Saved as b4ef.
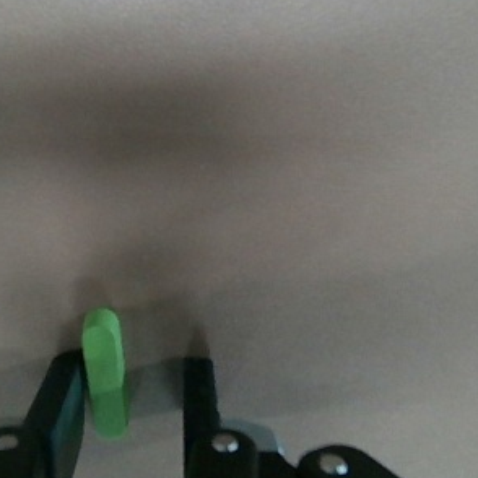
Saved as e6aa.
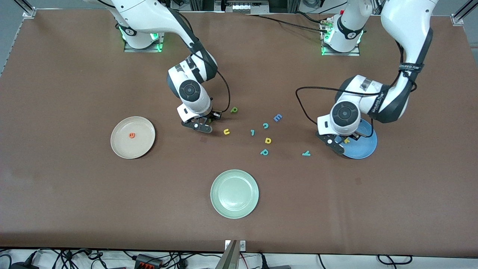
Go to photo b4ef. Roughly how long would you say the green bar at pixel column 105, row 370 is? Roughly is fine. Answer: 33 mm
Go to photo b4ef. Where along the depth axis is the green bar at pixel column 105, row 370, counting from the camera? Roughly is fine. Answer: 148 mm
